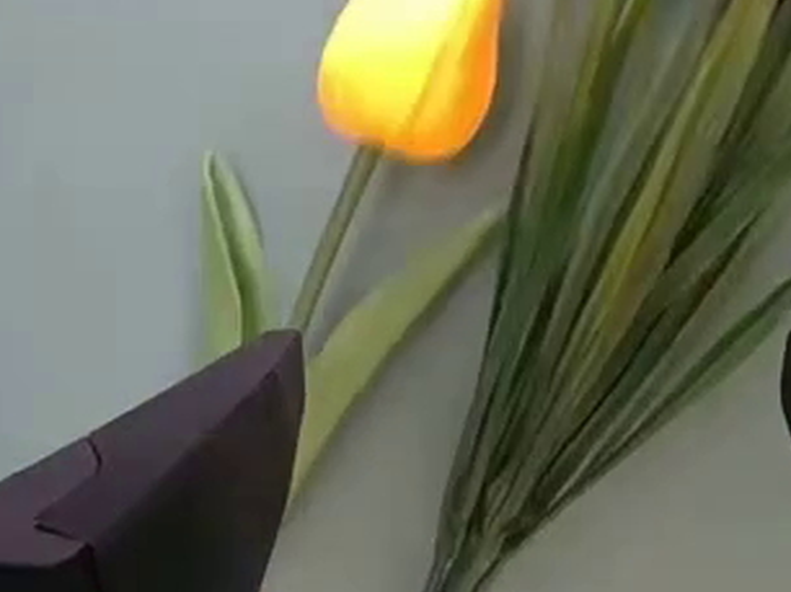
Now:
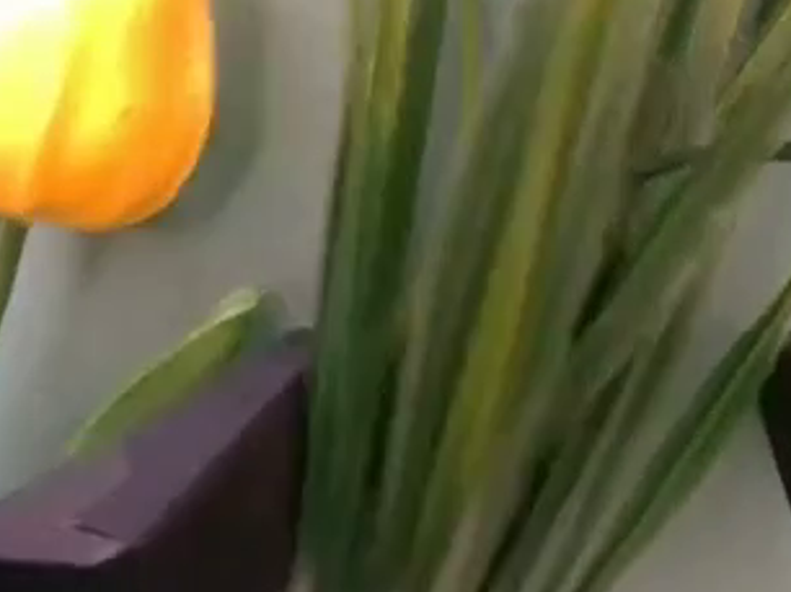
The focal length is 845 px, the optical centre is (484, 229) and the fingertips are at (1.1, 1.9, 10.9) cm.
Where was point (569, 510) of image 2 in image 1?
[657, 368]
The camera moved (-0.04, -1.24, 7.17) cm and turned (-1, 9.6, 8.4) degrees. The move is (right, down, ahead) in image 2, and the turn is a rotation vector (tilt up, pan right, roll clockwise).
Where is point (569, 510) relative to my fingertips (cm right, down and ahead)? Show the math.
Match in image 1: (657, 368)
Lens distortion: small
Corrected for the turn = (657, 368) rotated by (1, -9.6, -8.4) degrees = (530, 334)
Parallax in y = 334 - 510 = -176 px
Pixels from centre = 334 - 229 = 105 px
Depth = (focal length × move down - pixels from centre × move ahead) / parallax = (845 × (-1.24) - 105 × 7.17) / (-176) = (-1047.8 - 752.85) / (-176) = -1800.65 / (-176) = 10.2 cm
Right of the camera = (x - centre x) × depth / focal length = (569 - 484) × 10.2 / 845 = 1.0 cm
Down from the camera = (y - centre y) × depth / focal length = (510 - 229) × 10.2 / 845 = 3.4 cm
Offset = (right, down, depth) - fingertips = (1.0, 3.4, 10.2) - (1.1, 1.9, 10.9) = (-0.1, 1.5, -0.7) cm
Would the fingertips close on that exact spot? maybe
